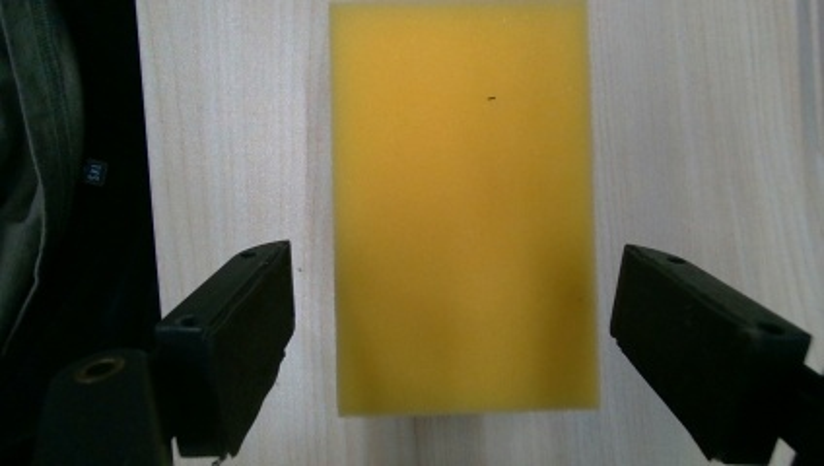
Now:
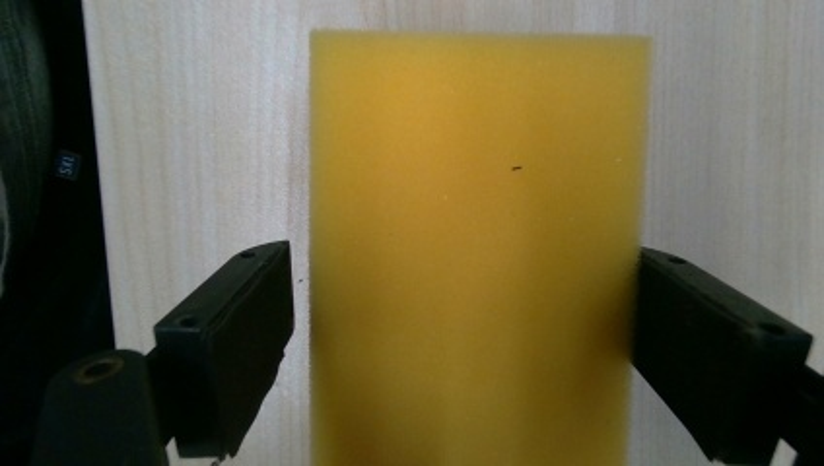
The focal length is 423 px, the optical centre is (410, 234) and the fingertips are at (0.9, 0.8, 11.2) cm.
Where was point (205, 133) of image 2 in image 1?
[236, 120]
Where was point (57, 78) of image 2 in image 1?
[88, 95]
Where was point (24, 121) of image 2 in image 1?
[60, 131]
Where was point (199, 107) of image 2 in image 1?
[230, 96]
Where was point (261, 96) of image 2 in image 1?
[282, 75]
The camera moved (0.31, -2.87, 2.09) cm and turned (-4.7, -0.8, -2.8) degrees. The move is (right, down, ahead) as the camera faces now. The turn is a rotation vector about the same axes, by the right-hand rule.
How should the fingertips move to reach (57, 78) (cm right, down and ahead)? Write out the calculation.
Match in image 1: (88, 95)
Lens distortion: small
Corrected for the turn = (88, 95) rotated by (4.7, 0.8, 2.8) degrees = (95, 41)
Shift in x = 95 − 57 = 38 px
Pixels from centre = 95 − 410 = -315 px
Depth = (focal length × move right − pixels from centre × move ahead) ÷ shift = (423 × 0.31 − (-315) × 2.09) ÷ 38 = (131.13 − (-658.35)) ÷ 38 = 789.48 ÷ 38 = 20.8 cm
Right of the camera = (x − centre x) × depth ÷ focal length = (57 − 410) × 20.8 ÷ 423 = -17.4 cm
Down from the camera = (y − centre y) × depth ÷ focal length = (78 − 234) × 20.8 ÷ 423 = -7.7 cm
From the fingertips = (right, down, depth) − fingertips = (-17.4, -7.7, 20.8) − (0.9, 0.8, 11.2) = (-18.3, -8.5, 9.6) cm
Between the fingers? no
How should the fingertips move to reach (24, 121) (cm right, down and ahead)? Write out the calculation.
Match in image 1: (60, 131)
Lens distortion: small
Corrected for the turn = (60, 131) rotated by (4.7, 0.8, 2.8) degrees = (68, 78)
Shift in x = 68 − 24 = 44 px
Pixels from centre = 68 − 410 = -342 px
Depth = (focal length × move right − pixels from centre × move ahead) ÷ shift = (423 × 0.31 − (-342) × 2.09) ÷ 44 = (131.13 − (-714.78)) ÷ 44 = 845.91 ÷ 44 = 19.2 cm
Right of the camera ≈ -17.7 cm
Down from the camera ≈ -5.2 cm
From the fingertips = (right, down, depth) − fingertips = (-17.7, -5.2, 19.2) − (0.9, 0.8, 11.2) = (-18.6, -6.0, 8.0) cm
Between the fingers? no
